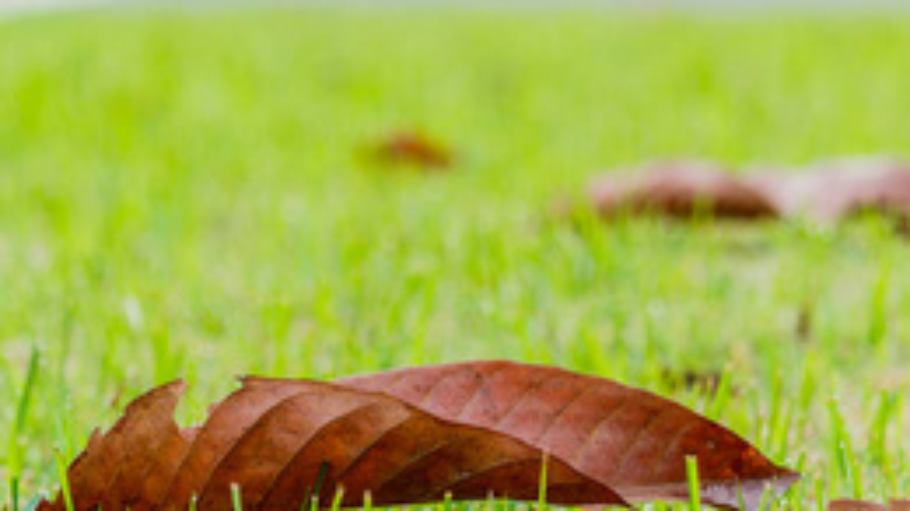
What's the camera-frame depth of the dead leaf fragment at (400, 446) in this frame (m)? That's 0.620m.
